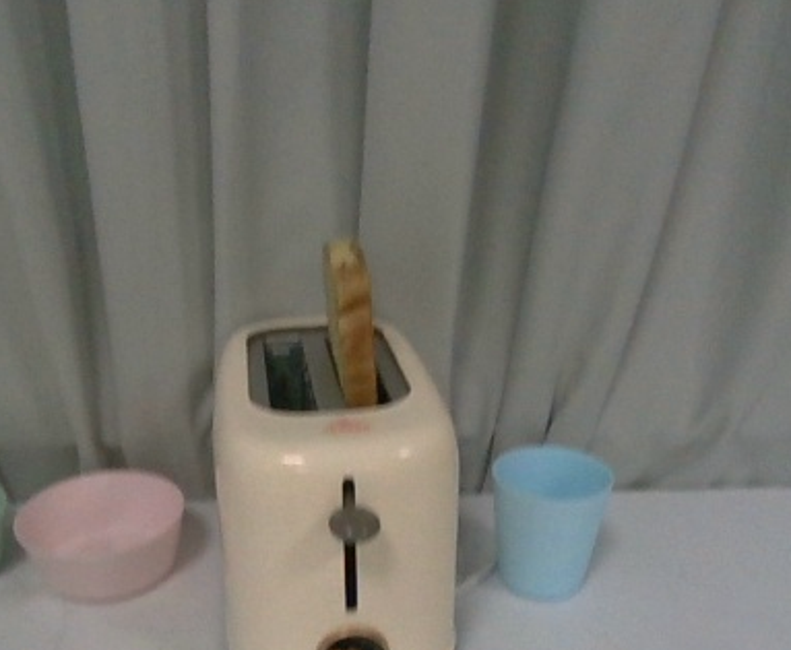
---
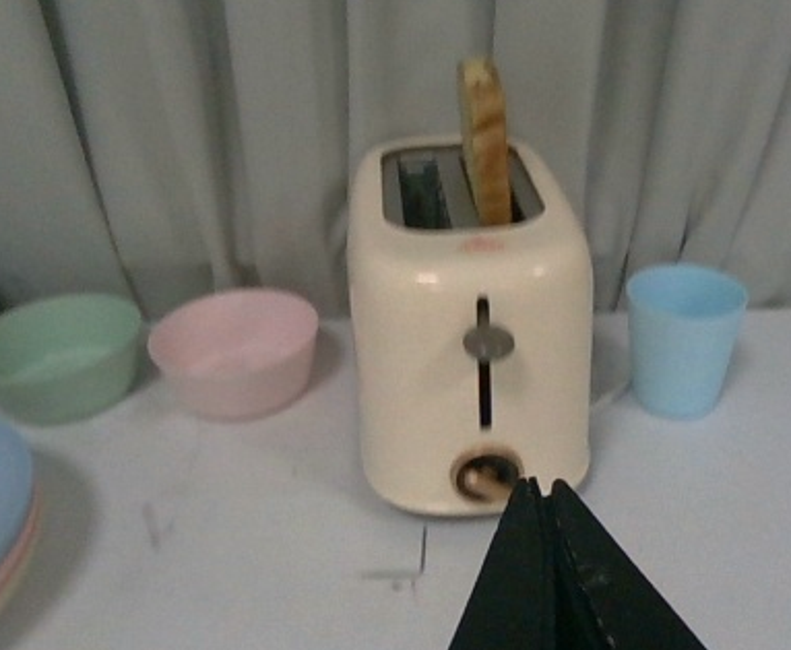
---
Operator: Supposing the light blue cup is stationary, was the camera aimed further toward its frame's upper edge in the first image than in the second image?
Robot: yes
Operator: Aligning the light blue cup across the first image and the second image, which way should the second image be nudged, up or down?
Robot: down
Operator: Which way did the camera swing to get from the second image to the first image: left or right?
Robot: right
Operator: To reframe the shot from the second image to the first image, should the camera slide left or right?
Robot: right
